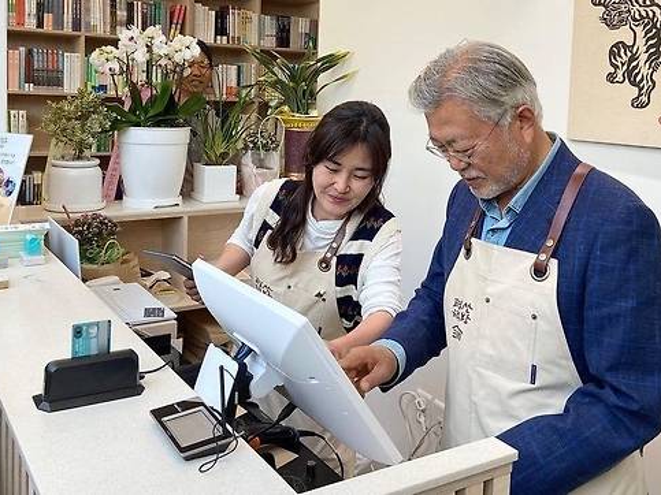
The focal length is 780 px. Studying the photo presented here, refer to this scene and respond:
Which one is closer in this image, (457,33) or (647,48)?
(647,48)

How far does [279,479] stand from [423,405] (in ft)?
6.28

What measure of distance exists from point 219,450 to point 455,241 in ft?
2.55

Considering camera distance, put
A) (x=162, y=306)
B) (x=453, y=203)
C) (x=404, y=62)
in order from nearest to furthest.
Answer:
(x=453, y=203) < (x=162, y=306) < (x=404, y=62)

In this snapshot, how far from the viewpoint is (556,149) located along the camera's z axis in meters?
1.40

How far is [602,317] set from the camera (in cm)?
126

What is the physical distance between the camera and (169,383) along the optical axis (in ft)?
4.19

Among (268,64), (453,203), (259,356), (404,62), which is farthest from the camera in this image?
(268,64)

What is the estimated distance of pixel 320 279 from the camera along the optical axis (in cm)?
200

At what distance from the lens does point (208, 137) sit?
3023 millimetres

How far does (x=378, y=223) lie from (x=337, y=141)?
0.25 m

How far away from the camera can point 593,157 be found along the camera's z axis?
2.15 m

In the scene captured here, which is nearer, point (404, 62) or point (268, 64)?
point (404, 62)

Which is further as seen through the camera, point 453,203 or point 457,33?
point 457,33

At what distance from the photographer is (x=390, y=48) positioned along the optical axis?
113 inches

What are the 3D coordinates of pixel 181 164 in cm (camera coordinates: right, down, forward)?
(-55, -30, 283)

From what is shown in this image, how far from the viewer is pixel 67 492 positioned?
3.03 ft

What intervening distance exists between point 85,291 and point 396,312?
714mm

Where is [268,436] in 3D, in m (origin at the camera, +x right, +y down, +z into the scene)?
(-0.11, 0.34, 1.37)

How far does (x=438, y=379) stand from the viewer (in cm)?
280

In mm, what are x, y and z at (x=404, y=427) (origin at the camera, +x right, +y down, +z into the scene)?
(281, 686, 2968)

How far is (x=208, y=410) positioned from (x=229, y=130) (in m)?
2.03

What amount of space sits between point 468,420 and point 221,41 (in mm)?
4464
